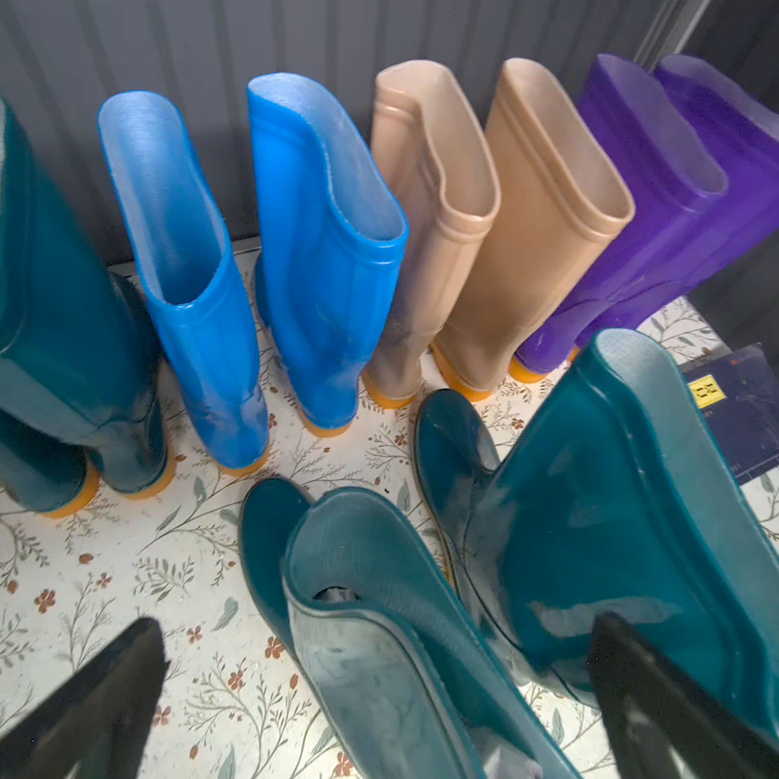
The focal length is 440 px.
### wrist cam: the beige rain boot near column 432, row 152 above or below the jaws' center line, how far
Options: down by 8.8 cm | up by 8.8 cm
up by 8.8 cm

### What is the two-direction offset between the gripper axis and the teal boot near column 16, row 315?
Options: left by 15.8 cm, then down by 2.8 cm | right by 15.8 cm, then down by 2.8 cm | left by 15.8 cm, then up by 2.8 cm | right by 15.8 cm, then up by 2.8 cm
left by 15.8 cm, then up by 2.8 cm

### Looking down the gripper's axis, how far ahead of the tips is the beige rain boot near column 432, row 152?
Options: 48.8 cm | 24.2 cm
24.2 cm

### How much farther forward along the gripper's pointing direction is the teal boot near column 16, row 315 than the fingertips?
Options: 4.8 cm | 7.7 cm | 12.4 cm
12.4 cm

